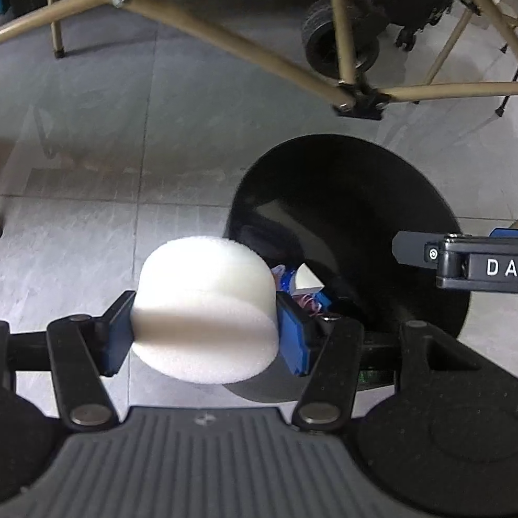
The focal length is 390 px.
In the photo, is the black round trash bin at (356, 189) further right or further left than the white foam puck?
Right.

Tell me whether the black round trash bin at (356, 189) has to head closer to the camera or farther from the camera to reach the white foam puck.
Closer.

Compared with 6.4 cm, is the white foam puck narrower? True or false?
True.

